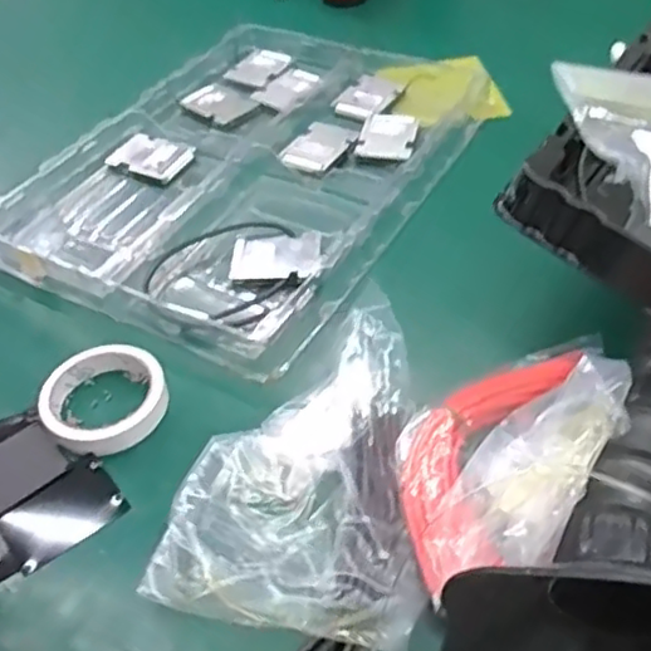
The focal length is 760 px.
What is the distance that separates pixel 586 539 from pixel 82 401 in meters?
0.392

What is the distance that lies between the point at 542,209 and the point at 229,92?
54.5cm

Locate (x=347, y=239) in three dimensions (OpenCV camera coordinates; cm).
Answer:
(1.9, -7.5, 65.6)

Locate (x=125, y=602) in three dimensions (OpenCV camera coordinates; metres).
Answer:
(-0.126, 0.174, 0.476)

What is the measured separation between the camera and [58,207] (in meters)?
0.781

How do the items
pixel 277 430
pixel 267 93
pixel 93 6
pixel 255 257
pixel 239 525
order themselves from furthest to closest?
pixel 93 6
pixel 267 93
pixel 255 257
pixel 277 430
pixel 239 525

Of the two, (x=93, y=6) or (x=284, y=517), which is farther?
(x=93, y=6)

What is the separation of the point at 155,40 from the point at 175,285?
4.845ft

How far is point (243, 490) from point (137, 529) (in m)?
0.078

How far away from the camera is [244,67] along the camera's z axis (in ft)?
3.117

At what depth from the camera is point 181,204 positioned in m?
0.721

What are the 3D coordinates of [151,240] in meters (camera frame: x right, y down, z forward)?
(-0.161, -0.079, 0.703)

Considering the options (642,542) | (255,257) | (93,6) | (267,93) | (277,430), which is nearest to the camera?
(642,542)

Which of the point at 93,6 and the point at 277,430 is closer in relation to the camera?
the point at 277,430

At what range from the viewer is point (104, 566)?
0.495 meters

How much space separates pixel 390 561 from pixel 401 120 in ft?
1.724

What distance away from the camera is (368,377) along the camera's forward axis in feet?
1.899

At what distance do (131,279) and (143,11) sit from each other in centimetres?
150.1

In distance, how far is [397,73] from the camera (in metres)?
0.900

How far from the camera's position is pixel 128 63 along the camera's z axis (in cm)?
198.3

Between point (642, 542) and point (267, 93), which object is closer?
point (642, 542)

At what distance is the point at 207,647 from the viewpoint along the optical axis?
459 mm

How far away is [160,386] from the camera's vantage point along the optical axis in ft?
1.887
